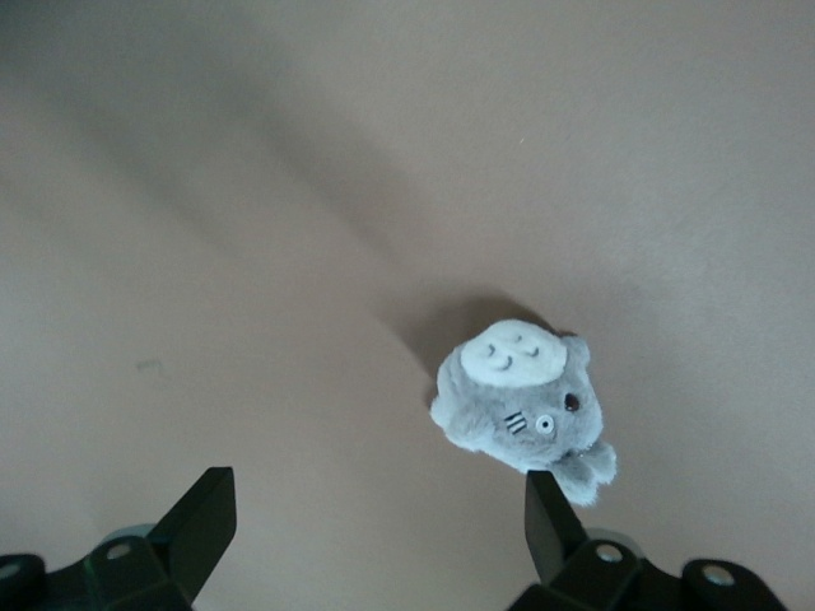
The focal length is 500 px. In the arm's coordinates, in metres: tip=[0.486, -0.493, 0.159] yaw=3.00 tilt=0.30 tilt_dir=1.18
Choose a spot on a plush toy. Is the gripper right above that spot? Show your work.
Plush toy: pixel (516, 401)
Where the gripper would land: (414, 313)
Error right in the image ≈ 0.058 m
Error up in the image ≈ -0.021 m
Image right, in the arm's axes = (cos(yaw), sin(yaw)) = (cos(3.00), sin(3.00)) = (-0.990, 0.141)
Image up, in the arm's axes = (-sin(yaw), cos(yaw)) = (-0.141, -0.990)
Move = error right * image right + error up * image up = 0.058 * (-0.990, 0.141) + (-0.021) * (-0.141, -0.990) = (-0.054, 0.029) m
New position = tip + move = (0.486, -0.493) + (-0.054, 0.029) = (0.432, -0.464) m
Length of the move = sqrt((-0.054)^2 + 0.029^2) = 0.061 m
Lined up (within 0.02 m)? 0.061 >= 0.02, so no
